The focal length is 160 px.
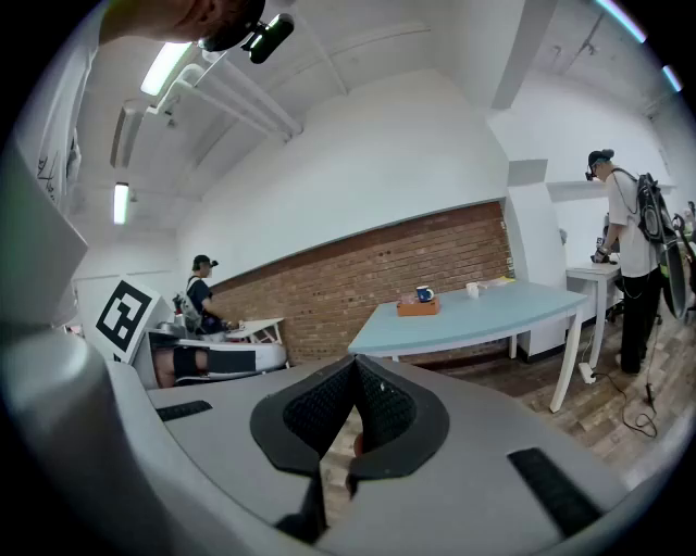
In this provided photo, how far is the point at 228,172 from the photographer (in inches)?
75.71

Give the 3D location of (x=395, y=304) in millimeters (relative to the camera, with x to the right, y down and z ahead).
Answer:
(337, 222, 1337)

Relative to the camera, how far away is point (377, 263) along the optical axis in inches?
57.05

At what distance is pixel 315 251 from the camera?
1.649 meters

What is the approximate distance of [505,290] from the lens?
2.817 feet

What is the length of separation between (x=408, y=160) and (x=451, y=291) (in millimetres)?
1137

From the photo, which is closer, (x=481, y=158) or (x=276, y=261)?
(x=481, y=158)

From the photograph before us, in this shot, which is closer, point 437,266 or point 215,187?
point 437,266

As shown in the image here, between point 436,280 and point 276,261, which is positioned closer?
point 436,280

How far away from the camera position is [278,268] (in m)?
1.846

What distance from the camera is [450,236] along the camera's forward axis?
121.9 centimetres

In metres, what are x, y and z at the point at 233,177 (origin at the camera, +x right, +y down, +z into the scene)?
(-1.798, -1.492, 1.884)

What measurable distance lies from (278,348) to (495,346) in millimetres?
1780

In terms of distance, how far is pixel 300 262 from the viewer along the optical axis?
1.727 meters

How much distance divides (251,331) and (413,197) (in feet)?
6.297

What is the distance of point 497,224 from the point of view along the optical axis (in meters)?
1.068

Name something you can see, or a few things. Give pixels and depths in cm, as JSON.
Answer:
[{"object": "white cup", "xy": [473, 290], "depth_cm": 88.9}]

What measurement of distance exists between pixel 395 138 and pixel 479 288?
4.664ft
